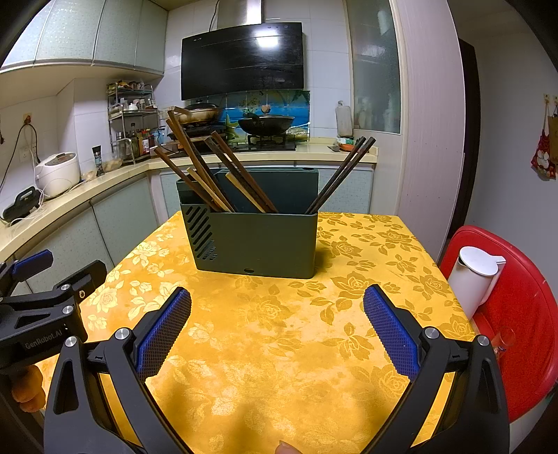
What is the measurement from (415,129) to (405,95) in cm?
12.9

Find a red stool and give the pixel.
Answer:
(523, 314)

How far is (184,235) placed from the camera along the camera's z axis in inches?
19.00

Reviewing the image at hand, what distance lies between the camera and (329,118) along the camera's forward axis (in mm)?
1330

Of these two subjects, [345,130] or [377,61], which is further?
[345,130]

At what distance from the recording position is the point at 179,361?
202mm

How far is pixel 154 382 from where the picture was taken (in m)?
0.168

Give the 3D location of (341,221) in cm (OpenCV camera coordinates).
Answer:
(16.3, -1.8, 52.5)

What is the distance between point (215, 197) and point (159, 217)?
1070 millimetres

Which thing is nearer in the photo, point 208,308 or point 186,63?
point 208,308

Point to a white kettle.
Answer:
(474,279)

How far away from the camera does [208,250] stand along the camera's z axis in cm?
34.3

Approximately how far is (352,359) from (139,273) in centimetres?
38.9

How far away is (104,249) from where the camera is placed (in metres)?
0.717

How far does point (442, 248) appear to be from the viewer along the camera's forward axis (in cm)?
78.7

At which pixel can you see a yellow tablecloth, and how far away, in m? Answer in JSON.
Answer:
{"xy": [279, 349], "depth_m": 0.226}

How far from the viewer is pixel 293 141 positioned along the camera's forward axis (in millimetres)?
1365

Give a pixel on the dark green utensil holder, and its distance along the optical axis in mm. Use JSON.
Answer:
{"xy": [258, 241], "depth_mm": 319}

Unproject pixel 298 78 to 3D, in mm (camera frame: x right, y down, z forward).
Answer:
(137, -952, 1111)

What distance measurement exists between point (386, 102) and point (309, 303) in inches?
35.45
